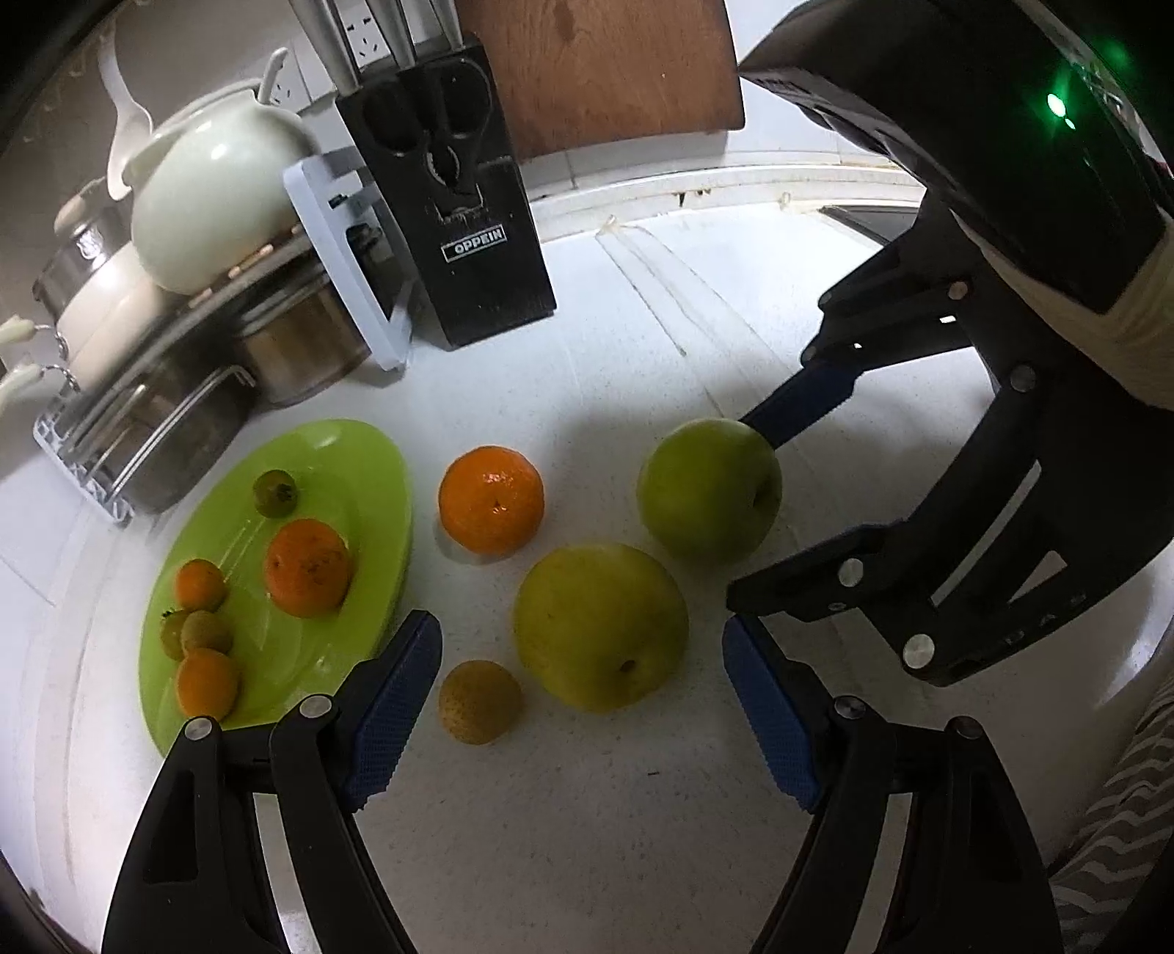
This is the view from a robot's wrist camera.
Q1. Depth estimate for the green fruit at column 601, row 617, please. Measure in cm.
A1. Looks like 11.0 cm.

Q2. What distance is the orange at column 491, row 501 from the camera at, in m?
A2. It's about 0.158 m away.

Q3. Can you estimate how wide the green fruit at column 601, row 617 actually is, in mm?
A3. Roughly 48 mm.

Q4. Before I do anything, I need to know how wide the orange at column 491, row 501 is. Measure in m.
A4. It's about 0.040 m across.

